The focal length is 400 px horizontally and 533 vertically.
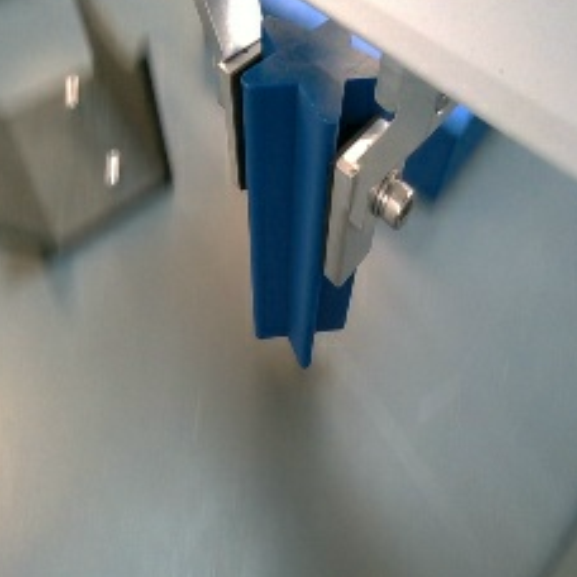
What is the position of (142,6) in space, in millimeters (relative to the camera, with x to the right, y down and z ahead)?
(-136, -198, 361)

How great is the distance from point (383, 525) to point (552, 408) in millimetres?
103

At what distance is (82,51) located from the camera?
0.329m

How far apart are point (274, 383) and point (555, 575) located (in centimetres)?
13.5

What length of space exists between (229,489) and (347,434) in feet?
0.199

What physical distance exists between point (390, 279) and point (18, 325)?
21.3 cm

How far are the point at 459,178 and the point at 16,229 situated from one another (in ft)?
0.914

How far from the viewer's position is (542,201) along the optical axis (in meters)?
0.269

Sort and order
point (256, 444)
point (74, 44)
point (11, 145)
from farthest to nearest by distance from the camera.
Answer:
point (74, 44)
point (11, 145)
point (256, 444)

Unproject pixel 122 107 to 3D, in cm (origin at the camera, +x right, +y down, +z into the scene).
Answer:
(-11.5, -9.4, 26.9)

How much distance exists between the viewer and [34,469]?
7.19 inches

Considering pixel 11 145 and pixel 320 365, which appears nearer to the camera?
pixel 320 365

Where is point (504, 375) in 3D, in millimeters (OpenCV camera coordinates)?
(115, 35, 212)

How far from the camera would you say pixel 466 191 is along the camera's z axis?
10.67 inches

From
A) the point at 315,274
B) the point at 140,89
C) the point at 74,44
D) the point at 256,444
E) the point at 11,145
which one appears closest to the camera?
the point at 315,274

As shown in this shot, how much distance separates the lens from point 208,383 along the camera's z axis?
20.5cm

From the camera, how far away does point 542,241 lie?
10.00 inches

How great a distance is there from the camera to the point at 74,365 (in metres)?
0.206

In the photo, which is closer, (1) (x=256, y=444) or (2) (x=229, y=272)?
(1) (x=256, y=444)

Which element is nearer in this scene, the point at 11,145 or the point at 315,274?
the point at 315,274

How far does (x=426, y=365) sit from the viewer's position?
0.700 ft

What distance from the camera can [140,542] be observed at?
0.172 meters

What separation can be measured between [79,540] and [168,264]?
0.116m
